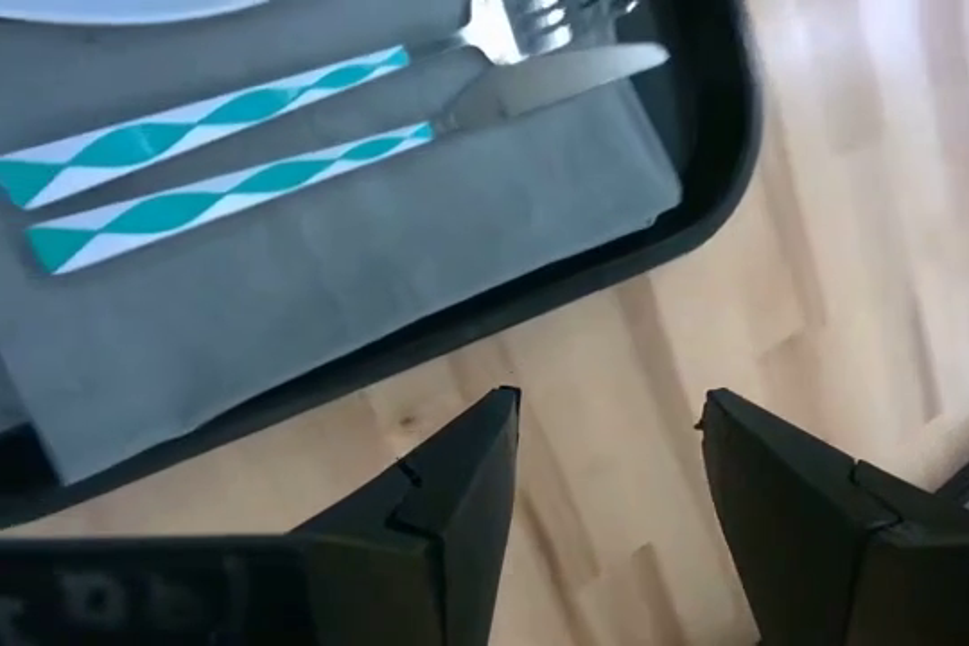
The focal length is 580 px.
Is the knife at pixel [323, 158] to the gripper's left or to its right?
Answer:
Hmm, left.
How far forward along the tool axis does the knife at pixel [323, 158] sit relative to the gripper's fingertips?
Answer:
The knife at pixel [323, 158] is 10.6 centimeters ahead.
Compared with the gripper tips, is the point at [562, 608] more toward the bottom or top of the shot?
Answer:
The point at [562, 608] is nearer the bottom of the shot than the gripper tips.
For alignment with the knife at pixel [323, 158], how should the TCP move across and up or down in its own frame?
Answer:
Go 9.3 centimeters to the left and 3.9 centimeters up.
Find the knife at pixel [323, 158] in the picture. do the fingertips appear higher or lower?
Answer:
In the picture, the fingertips appear lower than the knife at pixel [323, 158].
